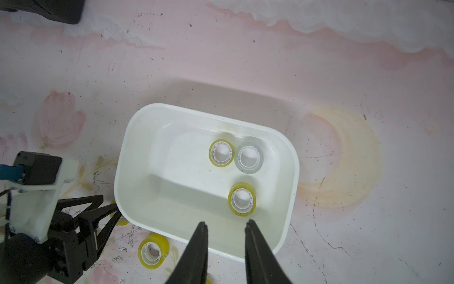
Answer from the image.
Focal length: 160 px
Query: Verify: TCP axis passes within 31 mm of the colourless grey roll at (249, 158).
Result: No
Query: What is the depth value of the colourless grey roll at (249, 158)?
Result: 257 mm
